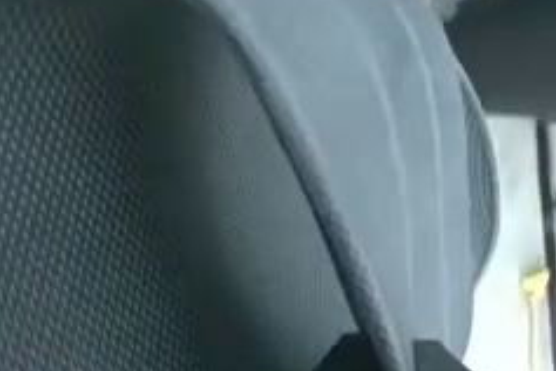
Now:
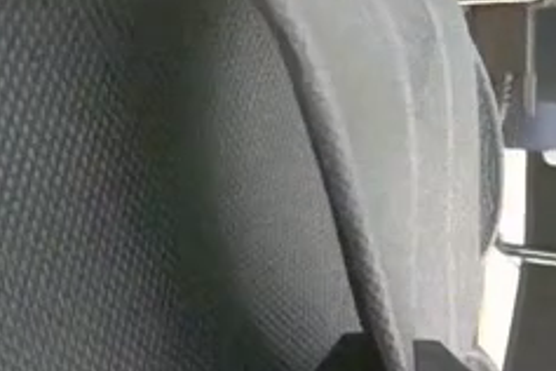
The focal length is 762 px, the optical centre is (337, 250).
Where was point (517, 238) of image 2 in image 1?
out of view
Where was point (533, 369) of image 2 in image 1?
out of view
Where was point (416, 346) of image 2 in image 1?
on the gripper
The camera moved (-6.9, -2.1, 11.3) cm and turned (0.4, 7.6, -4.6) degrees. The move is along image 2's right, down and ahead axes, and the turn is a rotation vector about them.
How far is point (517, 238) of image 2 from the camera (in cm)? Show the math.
Match in image 1: out of view, so can't triangulate
Estimated depth ≈ 240.3 cm
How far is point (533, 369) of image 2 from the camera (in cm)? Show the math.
Match in image 1: out of view, so can't triangulate
Estimated depth ≈ 237.2 cm
